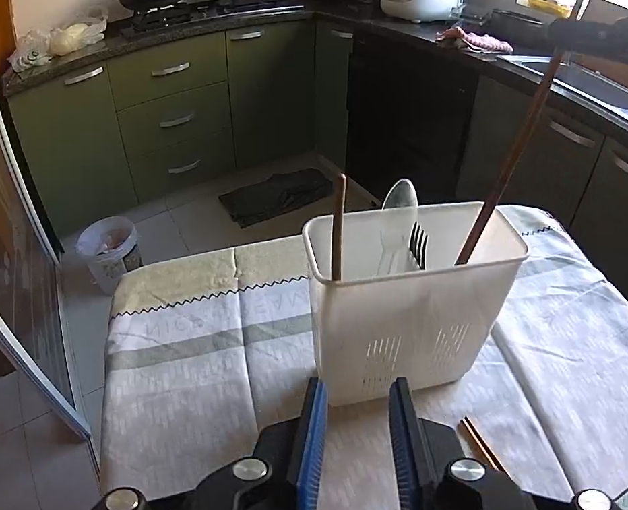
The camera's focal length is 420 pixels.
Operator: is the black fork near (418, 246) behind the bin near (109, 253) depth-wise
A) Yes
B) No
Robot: B) No
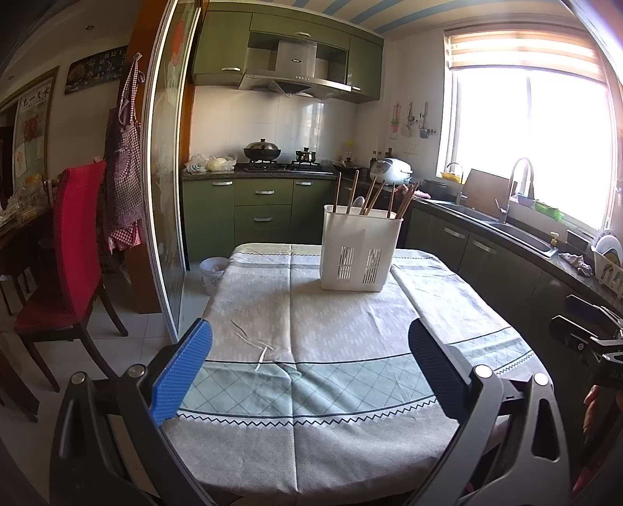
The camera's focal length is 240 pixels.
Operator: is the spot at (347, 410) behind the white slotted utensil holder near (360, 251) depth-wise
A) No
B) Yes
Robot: A) No
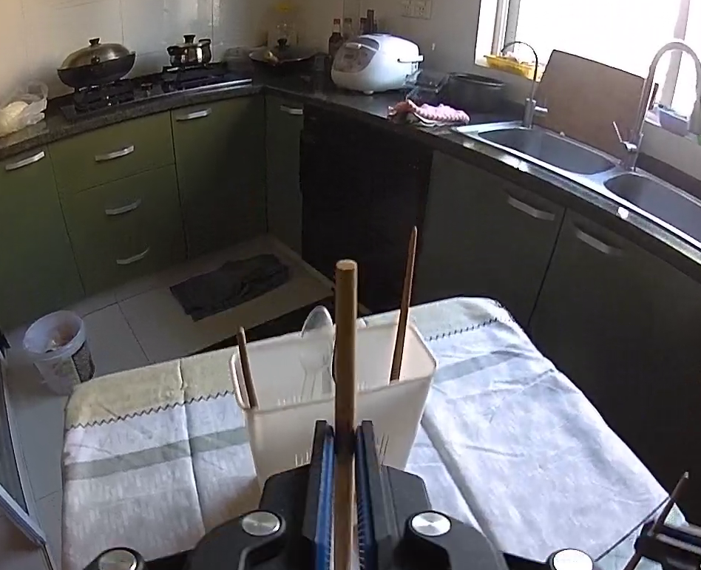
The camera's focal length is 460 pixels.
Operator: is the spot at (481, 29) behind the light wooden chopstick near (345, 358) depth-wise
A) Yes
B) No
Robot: A) Yes
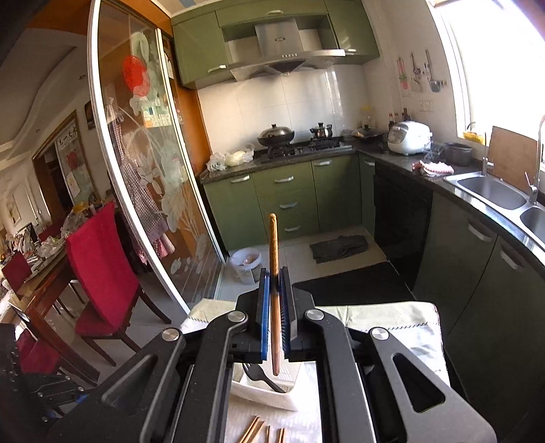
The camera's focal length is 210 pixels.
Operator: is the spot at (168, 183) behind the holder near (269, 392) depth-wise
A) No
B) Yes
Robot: B) Yes
